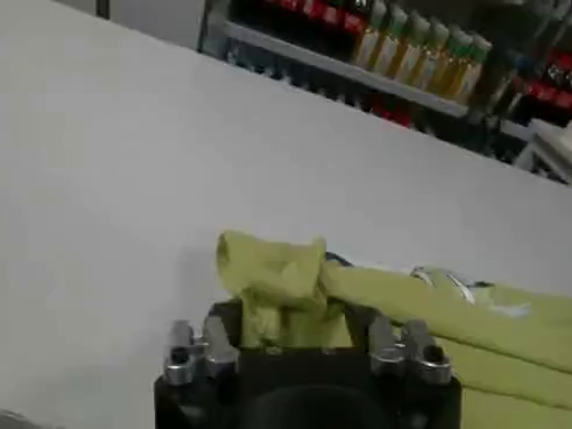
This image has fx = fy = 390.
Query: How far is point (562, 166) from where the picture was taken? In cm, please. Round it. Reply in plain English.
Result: It's about 103cm away.
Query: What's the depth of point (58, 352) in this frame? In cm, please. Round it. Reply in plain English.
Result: Approximately 19cm.
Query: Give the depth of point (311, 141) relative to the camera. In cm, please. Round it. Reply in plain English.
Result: 49cm, roughly.
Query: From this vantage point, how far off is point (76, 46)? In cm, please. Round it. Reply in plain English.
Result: I'd say 51cm.
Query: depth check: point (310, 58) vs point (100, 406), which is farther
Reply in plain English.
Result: It's point (310, 58).
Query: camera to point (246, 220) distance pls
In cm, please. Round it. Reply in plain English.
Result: It's about 32cm away.
